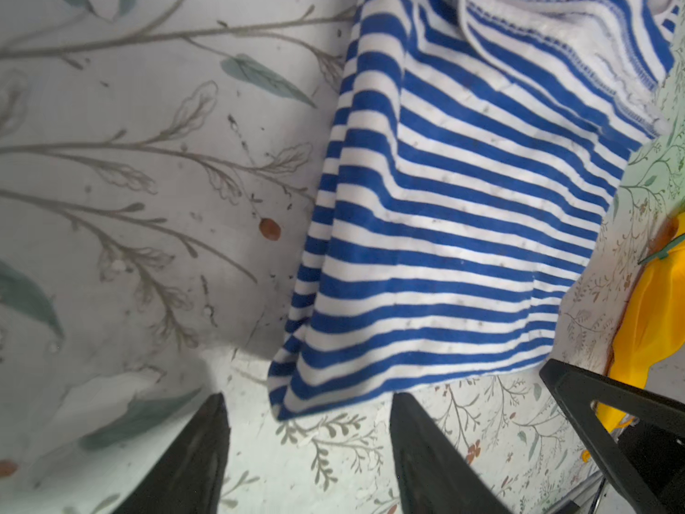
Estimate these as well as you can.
Q1. How far must the arm move sideways so the gripper is aligned with the striped cloth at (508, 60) in cm? Use signs: + is right.
A1. 6.2

Q2. What forward advance puts the fingertips level with the striped cloth in cm?
A2. 5.3

Q3. Which way, up or down in the wrist camera picture, should the jaws move so they point straight at the striped cloth?
A3. up

